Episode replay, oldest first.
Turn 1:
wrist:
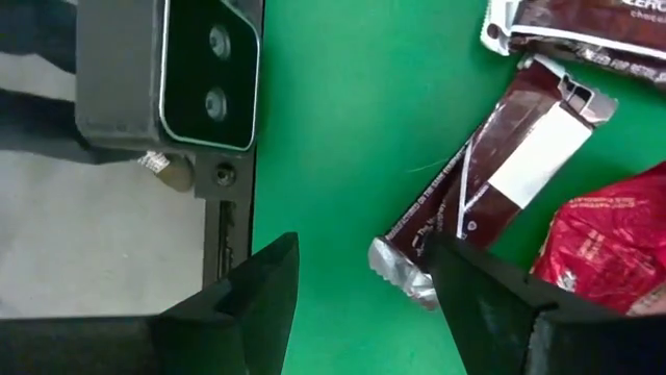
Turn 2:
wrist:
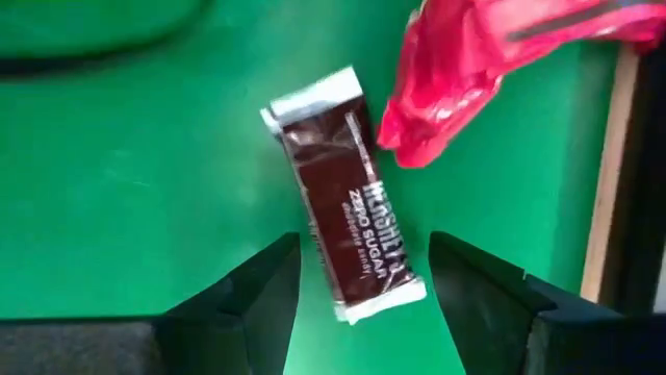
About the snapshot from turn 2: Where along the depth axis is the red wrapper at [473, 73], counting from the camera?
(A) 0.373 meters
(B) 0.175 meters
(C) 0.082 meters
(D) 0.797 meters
C
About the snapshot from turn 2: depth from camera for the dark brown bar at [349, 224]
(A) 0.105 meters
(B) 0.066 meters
A
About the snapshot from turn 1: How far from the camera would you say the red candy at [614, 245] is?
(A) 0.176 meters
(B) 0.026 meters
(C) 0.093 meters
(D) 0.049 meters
C
